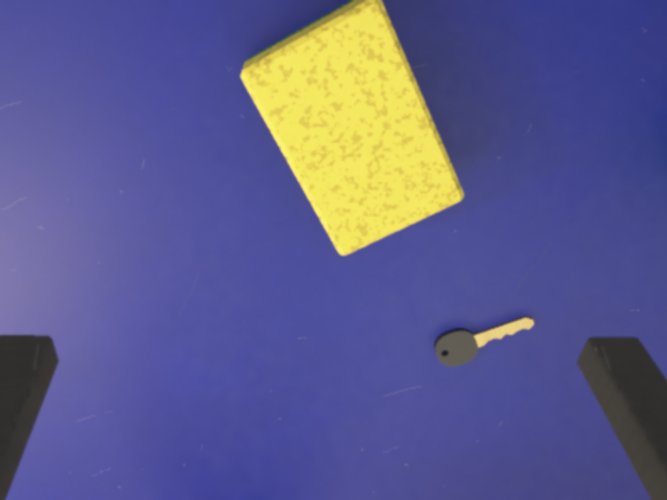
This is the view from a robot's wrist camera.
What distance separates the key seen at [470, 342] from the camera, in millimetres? 314 millimetres
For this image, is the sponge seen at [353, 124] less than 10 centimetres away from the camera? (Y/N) N
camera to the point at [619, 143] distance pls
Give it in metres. 0.275 metres
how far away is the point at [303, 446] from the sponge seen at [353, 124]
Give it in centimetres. 19.8 centimetres
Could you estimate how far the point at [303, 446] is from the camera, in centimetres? 34.3 centimetres
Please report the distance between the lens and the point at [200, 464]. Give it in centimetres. 34.3 centimetres
